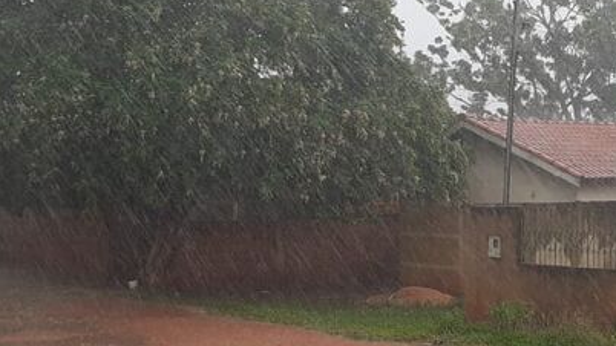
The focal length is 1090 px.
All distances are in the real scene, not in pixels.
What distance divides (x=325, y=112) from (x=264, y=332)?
477 centimetres

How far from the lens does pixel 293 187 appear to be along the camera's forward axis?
1859 centimetres

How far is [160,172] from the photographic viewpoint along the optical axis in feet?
58.0

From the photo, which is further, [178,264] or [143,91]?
[178,264]

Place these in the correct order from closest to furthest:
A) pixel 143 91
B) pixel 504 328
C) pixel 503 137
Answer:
pixel 504 328, pixel 143 91, pixel 503 137

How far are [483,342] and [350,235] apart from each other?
26.5 ft

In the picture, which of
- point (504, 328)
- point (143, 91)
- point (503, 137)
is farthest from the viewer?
point (503, 137)

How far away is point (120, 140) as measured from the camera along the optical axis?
17651mm

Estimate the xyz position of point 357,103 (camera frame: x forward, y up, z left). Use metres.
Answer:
(18.80, 1.19, -0.86)

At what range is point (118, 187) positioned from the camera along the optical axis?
63.0ft

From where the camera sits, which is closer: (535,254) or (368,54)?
(535,254)

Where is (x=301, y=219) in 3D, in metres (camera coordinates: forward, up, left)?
(21.06, -0.90, 0.12)

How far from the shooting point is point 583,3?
35988mm

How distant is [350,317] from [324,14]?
614cm

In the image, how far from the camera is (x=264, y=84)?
1769cm

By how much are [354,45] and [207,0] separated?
111 inches

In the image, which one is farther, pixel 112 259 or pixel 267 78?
pixel 112 259

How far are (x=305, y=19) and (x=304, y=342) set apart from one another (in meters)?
6.70

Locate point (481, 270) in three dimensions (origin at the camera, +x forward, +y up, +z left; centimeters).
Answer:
(1461, -131, -236)

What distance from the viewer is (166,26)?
719 inches

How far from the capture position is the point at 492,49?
1421 inches

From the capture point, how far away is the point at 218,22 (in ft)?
59.5

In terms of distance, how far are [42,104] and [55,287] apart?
620cm
